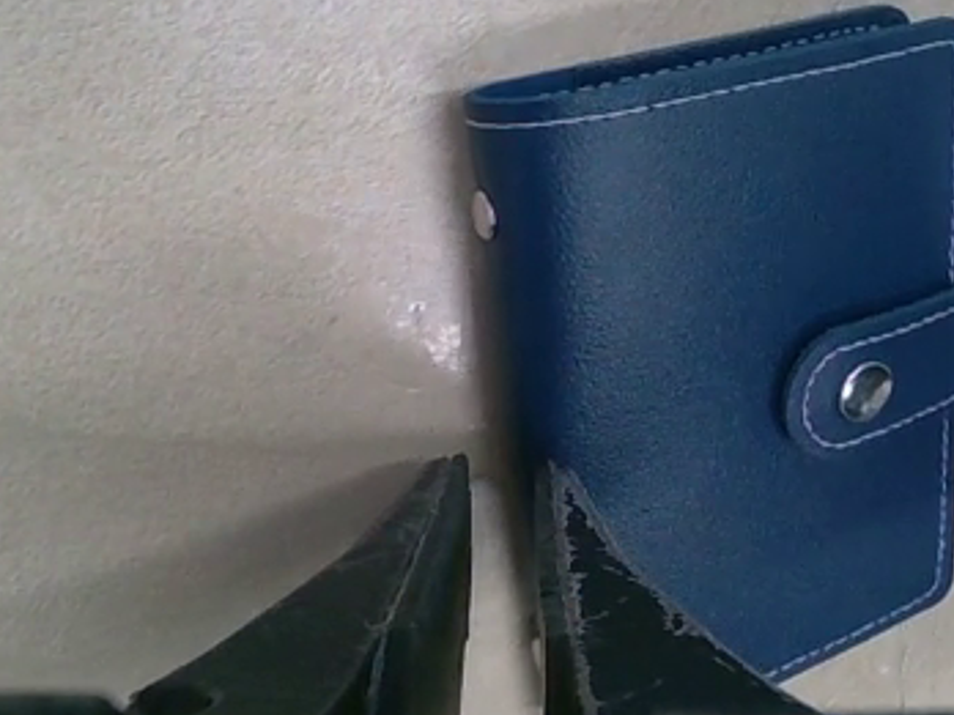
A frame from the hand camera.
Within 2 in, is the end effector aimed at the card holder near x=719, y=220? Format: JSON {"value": true}
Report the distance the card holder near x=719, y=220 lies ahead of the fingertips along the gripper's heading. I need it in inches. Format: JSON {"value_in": 1.0}
